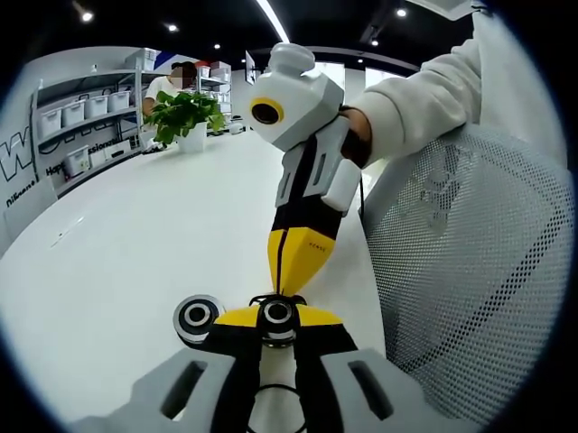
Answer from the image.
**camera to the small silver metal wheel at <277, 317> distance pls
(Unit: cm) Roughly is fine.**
About 12 cm

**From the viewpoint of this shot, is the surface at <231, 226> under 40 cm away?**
Yes

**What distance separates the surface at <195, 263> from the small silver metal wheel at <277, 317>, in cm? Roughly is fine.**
About 11 cm

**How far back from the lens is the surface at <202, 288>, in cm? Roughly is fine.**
About 16 cm

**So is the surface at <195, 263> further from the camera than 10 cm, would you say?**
Yes

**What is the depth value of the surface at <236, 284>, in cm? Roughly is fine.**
About 17 cm

